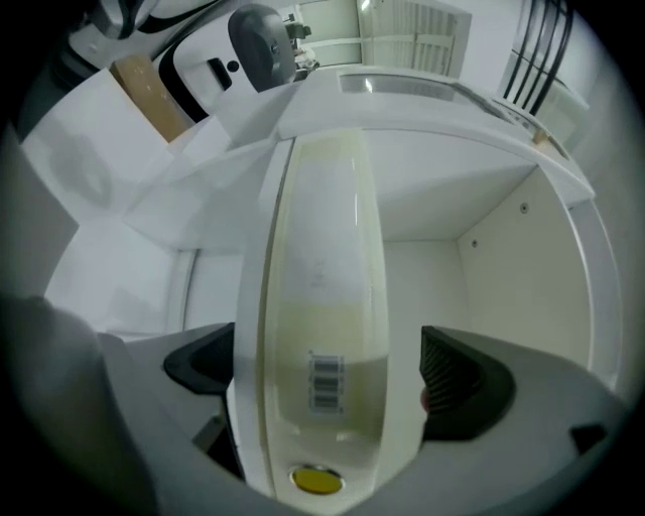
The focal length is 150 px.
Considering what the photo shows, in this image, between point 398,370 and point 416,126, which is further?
point 398,370

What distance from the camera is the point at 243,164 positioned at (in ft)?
0.449

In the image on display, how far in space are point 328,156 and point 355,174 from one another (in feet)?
0.088

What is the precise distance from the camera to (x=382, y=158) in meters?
0.129

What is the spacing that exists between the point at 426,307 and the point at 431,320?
0.027 m

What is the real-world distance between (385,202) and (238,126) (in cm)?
41.2

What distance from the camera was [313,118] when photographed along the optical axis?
0.098m

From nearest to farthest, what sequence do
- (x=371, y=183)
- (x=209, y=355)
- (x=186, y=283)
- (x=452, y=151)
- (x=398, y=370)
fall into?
(x=209, y=355), (x=371, y=183), (x=452, y=151), (x=398, y=370), (x=186, y=283)

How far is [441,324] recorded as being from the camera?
23.0 cm

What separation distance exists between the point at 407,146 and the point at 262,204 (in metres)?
0.137

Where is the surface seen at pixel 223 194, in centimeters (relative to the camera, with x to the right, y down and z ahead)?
(-13.7, -8.2, 17.5)

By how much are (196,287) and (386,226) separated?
0.474m

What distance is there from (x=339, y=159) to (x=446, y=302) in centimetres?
31.2

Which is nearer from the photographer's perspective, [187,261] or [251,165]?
[251,165]

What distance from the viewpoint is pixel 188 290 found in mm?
328

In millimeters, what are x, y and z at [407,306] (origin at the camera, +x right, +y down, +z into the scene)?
(153, 96, 253)

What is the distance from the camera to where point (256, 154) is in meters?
0.127

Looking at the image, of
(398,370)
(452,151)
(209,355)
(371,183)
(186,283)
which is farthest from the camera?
(186,283)

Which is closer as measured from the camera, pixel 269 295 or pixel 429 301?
pixel 269 295

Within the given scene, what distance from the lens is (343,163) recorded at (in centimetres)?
8.9

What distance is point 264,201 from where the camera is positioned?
0.092 m

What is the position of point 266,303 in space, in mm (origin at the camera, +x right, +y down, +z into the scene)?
(-28, 24, 70)

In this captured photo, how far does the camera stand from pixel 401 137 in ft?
0.347
